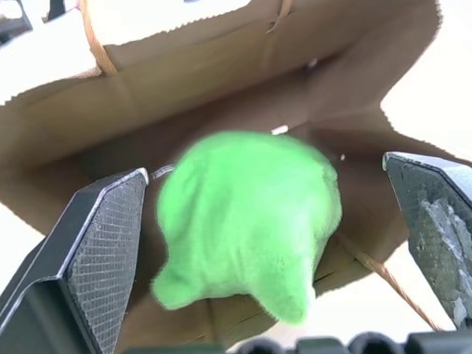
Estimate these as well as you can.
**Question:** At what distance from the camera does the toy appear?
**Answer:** 15.0 cm or so.

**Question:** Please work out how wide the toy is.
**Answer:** It measures about 7.9 cm.

